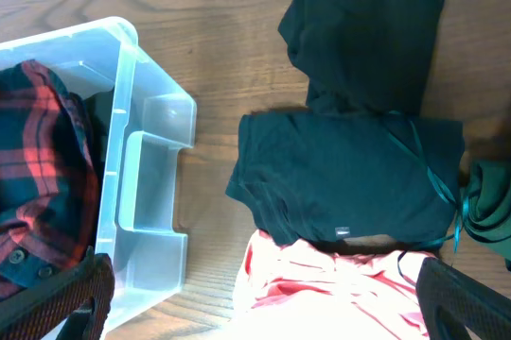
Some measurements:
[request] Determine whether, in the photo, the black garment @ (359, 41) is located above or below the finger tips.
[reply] above
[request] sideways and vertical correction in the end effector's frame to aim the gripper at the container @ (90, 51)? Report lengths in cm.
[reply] 16cm to the left; 5cm up
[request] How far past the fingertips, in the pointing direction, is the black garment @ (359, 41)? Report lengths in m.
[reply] 0.21m
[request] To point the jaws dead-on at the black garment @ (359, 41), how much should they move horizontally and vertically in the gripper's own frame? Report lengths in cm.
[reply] 8cm to the right; 6cm up
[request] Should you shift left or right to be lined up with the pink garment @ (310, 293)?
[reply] right
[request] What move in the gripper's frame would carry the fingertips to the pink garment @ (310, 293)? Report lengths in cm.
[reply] 4cm to the right; 13cm down; 12cm forward
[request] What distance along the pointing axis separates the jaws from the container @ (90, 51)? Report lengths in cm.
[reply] 22cm
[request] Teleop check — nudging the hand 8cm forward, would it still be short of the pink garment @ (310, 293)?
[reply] yes
